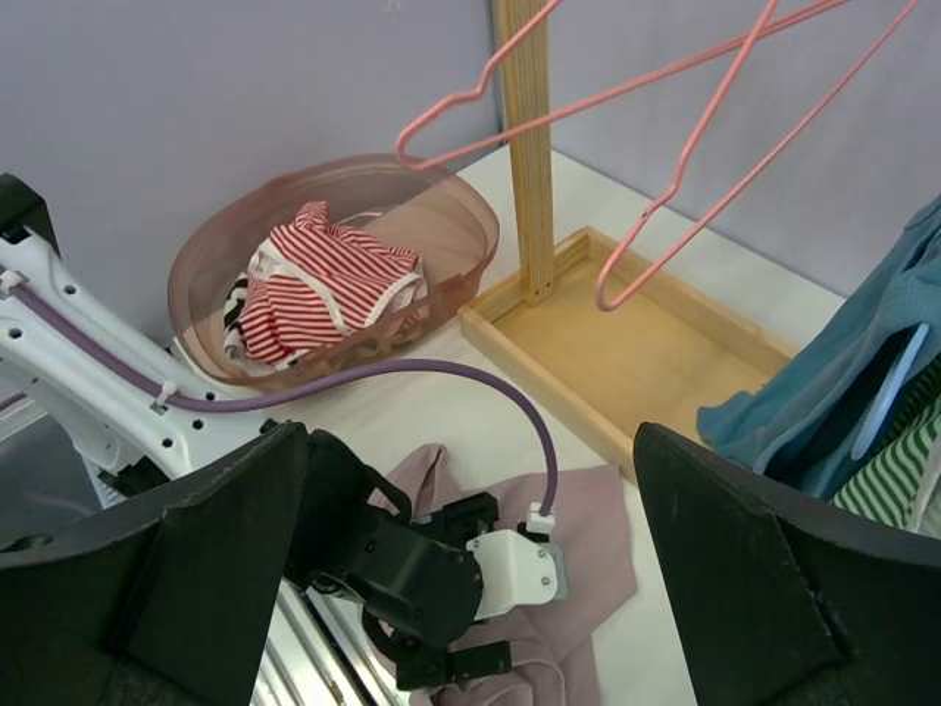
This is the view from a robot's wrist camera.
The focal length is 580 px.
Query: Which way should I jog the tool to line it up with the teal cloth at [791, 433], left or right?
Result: I'm going with right.
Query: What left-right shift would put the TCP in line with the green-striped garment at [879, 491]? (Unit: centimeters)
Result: Around 22.2 centimeters right.
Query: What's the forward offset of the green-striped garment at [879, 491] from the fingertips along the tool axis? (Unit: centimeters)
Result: Around 6.2 centimeters forward.
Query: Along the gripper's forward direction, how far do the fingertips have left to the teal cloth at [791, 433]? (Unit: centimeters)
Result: About 11.6 centimeters, forward only.
